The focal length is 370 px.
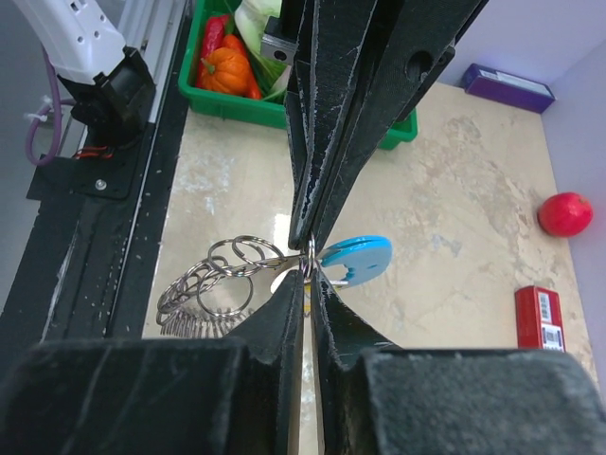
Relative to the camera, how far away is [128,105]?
43.1 cm

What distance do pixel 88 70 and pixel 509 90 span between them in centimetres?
74.5

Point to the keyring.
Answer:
(227, 272)

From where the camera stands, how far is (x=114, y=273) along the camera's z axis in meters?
0.467

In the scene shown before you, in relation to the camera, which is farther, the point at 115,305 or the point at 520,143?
the point at 520,143

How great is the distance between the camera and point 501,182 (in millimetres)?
696

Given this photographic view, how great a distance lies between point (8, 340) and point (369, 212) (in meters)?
0.494

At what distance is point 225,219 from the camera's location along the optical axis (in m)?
0.532

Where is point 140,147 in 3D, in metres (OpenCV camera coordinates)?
(-0.243, -0.122, 0.529)

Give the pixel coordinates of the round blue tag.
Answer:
[358, 256]

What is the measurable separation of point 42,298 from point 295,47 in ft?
1.436

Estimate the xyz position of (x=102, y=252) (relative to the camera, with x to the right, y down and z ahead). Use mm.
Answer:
(-265, 25, 471)

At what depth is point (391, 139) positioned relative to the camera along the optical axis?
1.994 ft

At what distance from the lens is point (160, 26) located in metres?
0.615

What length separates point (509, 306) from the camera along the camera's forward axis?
605 mm

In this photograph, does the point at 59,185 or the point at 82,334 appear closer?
the point at 82,334

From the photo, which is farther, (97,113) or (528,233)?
(528,233)

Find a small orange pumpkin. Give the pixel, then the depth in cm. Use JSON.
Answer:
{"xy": [225, 71], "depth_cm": 52.5}

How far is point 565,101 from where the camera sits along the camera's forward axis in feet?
2.429

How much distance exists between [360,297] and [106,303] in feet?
1.100
